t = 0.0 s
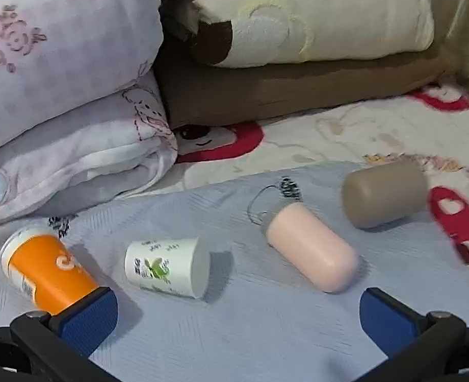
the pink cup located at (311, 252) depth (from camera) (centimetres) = 40.3
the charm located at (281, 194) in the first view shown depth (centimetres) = 53.4
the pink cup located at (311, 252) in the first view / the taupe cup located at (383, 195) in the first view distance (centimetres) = 12.6
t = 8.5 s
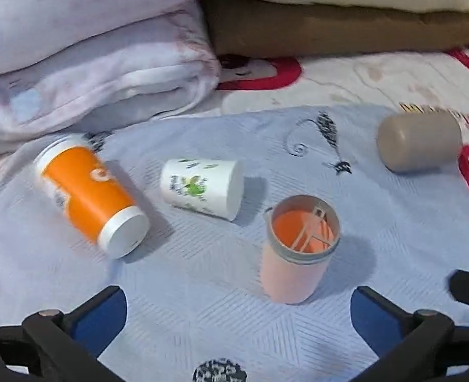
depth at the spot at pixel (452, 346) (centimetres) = 8.2
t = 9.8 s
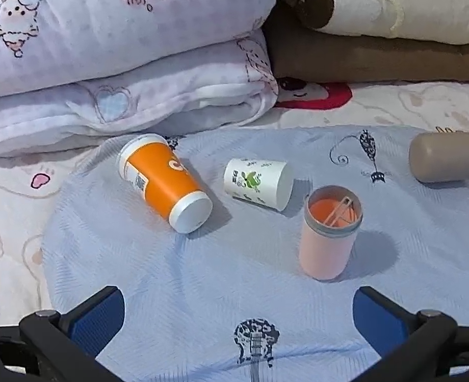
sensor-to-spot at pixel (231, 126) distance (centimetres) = 64.8
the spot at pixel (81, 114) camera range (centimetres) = 59.7
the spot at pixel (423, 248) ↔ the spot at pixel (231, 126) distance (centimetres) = 36.9
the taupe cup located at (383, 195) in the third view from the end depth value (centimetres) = 44.7
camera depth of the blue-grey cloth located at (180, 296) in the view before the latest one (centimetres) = 37.4
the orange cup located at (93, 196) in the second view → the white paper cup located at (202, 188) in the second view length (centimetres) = 11.4
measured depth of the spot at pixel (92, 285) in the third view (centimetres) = 45.3
